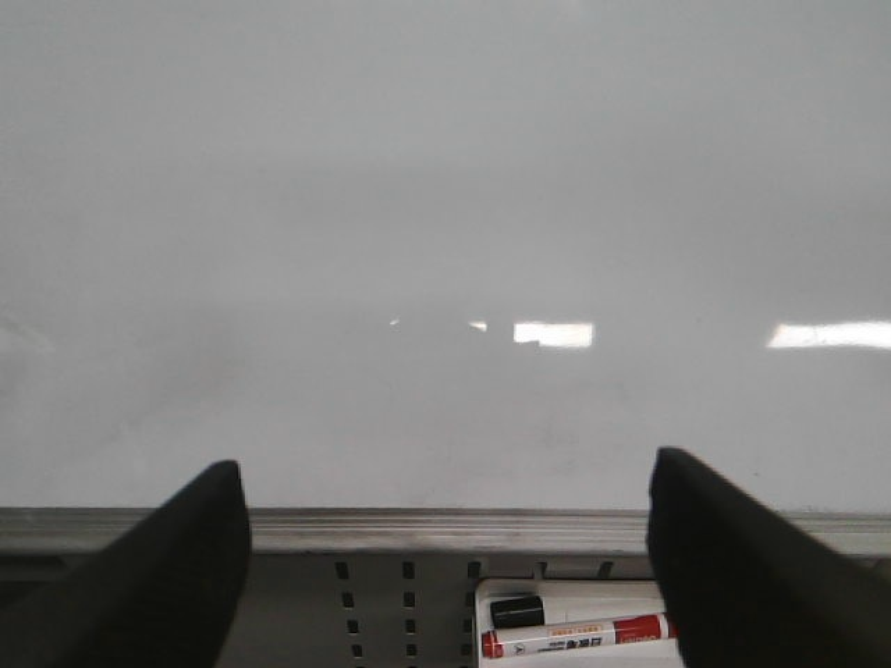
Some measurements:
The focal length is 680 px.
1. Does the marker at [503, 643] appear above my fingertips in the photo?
no
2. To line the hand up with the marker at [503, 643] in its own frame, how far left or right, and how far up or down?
3.2 cm right, 24.3 cm down
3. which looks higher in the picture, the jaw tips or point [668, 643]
the jaw tips
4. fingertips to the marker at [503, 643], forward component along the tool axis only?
20.6 cm
